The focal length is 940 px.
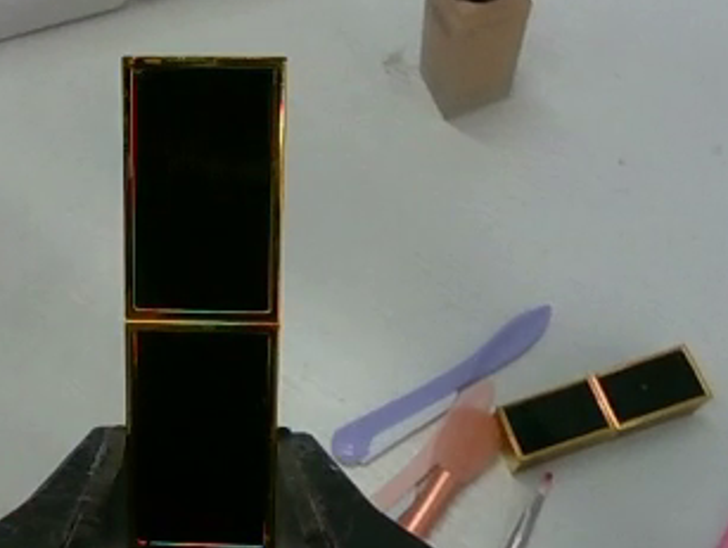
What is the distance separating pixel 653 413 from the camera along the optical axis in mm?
358

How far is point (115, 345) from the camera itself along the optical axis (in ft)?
1.280

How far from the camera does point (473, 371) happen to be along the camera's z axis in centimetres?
38.5

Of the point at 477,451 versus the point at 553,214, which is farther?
the point at 553,214

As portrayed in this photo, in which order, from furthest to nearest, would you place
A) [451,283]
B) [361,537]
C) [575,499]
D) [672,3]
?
[672,3] → [451,283] → [575,499] → [361,537]

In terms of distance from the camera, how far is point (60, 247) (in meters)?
0.408

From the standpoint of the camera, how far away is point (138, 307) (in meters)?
0.129

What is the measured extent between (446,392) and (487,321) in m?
0.035

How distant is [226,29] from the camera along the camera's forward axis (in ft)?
1.491

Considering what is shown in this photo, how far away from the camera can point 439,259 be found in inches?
15.98

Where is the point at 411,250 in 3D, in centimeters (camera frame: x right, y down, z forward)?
(1.9, -1.0, 40.7)

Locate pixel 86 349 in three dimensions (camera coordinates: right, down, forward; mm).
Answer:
(-119, 33, 389)

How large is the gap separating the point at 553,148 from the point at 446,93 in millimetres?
52

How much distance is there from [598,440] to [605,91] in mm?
162

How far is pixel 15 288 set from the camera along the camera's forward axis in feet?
1.315

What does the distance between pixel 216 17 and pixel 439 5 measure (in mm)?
126

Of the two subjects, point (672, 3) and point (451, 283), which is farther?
point (672, 3)
